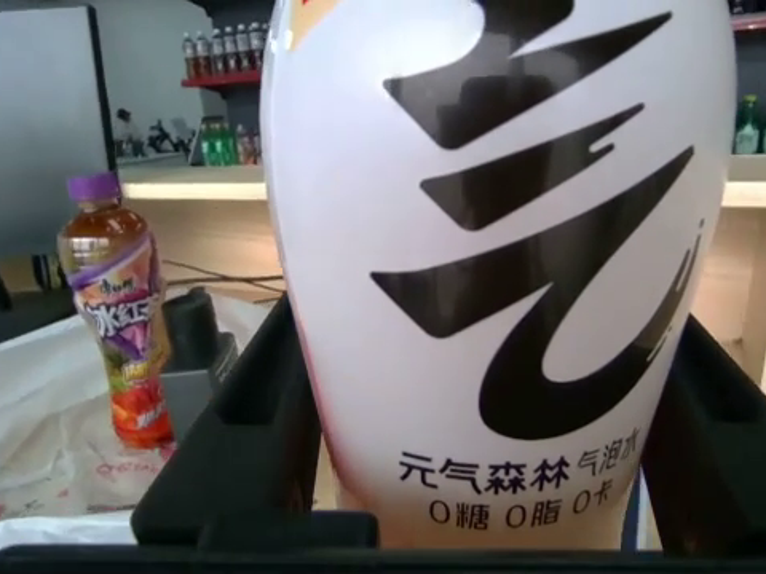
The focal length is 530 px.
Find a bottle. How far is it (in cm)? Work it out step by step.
Pixel: (107, 241)
Edge pixels: (84, 177), (168, 441)
Size in the image = √((168 - 84)² + (441 - 177)²) = 277 px
True size ≈ 21.4 cm
Distance = focal length × true size / size in the image = 530 × 21.4 / 277 = 40.9 cm
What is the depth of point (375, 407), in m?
0.074
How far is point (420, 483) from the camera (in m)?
0.078
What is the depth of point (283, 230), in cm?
7.0
